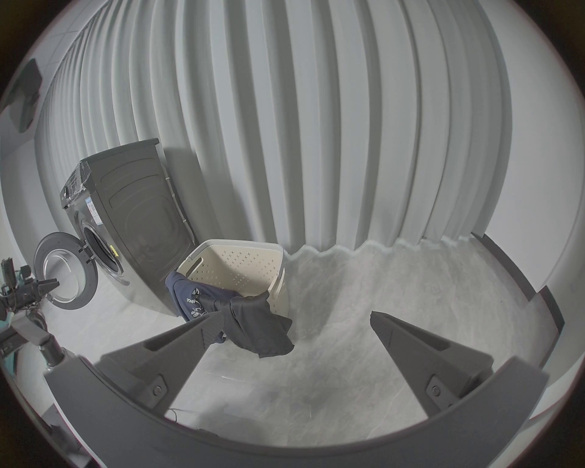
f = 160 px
The surface at 221,102 is how far from the surface at 228,305? Use centimetres.
88.7 centimetres
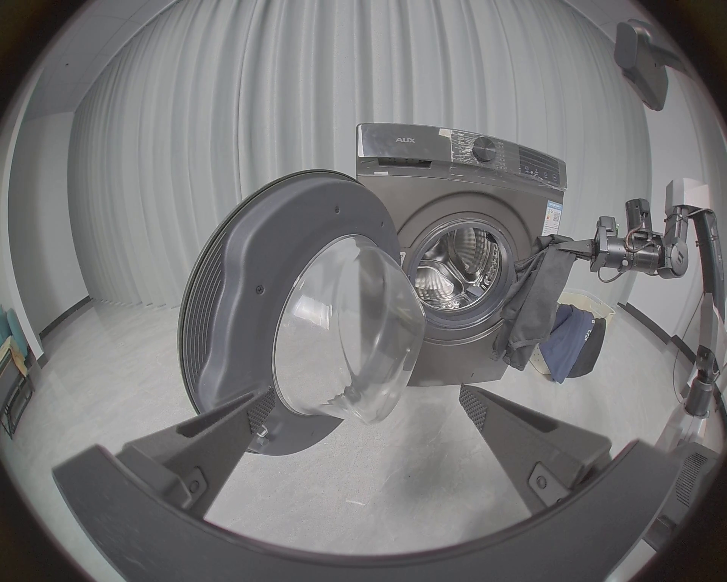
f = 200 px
The surface at 286,157 is how far from the surface at 524,211? Use centimetres.
100.2 centimetres
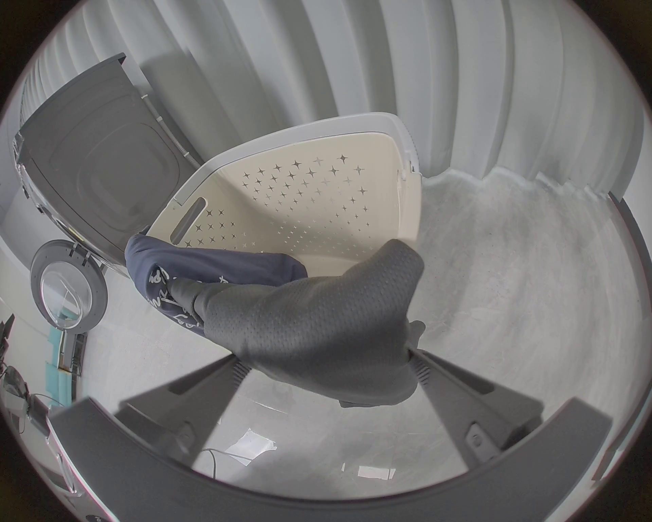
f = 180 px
The surface at 186,281 is how far from the surface at 236,230? Use centimetres.
25.3 centimetres
